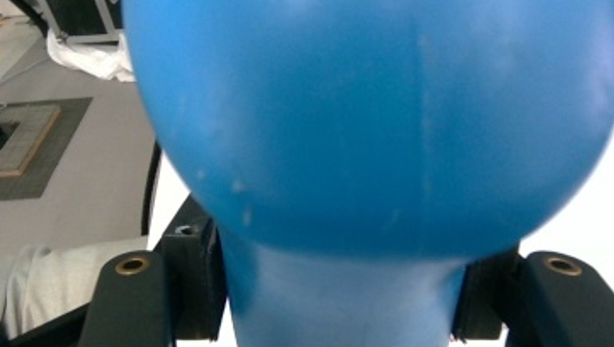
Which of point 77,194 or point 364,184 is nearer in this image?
point 364,184

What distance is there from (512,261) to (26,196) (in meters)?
1.481

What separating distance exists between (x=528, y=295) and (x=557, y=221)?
275 mm

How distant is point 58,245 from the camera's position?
1.049 meters

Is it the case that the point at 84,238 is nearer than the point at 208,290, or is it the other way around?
the point at 208,290

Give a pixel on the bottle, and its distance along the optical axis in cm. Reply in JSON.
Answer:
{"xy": [371, 119], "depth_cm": 4.3}

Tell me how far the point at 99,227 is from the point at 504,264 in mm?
1238

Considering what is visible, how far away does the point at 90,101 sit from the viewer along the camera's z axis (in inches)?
62.66

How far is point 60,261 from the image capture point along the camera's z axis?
15.67 inches

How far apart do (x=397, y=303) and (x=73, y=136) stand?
164.6cm

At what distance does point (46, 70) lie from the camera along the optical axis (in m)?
1.790

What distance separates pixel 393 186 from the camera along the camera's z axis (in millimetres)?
46

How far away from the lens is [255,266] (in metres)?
0.062

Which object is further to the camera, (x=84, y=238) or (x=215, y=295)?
(x=84, y=238)

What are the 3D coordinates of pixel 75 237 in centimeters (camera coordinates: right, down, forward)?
(-69.9, 19.3, 107.2)

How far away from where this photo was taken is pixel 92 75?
5.761 ft

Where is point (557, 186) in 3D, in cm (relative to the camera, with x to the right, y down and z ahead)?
(3.2, 0.2, 4.8)

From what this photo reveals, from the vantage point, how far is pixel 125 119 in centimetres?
148.9
